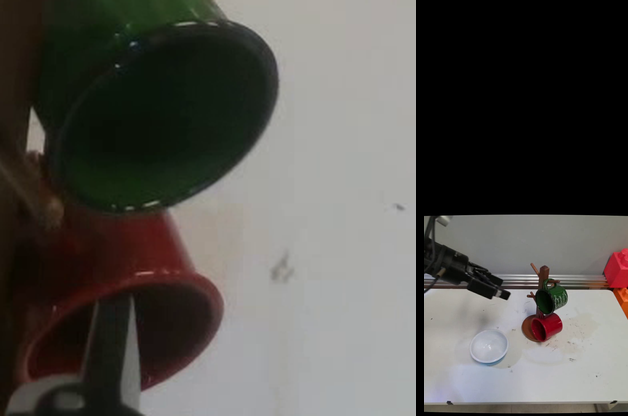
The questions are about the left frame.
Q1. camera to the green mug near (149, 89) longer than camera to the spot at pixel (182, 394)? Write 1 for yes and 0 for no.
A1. 0

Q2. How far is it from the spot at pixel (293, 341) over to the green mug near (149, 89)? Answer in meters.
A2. Just about 0.238 meters.

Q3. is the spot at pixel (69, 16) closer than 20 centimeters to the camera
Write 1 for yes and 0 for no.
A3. 0

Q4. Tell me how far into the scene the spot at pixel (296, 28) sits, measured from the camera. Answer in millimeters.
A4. Its depth is about 741 millimeters.

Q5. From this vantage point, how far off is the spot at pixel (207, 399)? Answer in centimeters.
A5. The depth is 53.6 centimeters.

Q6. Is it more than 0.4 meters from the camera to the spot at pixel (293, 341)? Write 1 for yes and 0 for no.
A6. 1

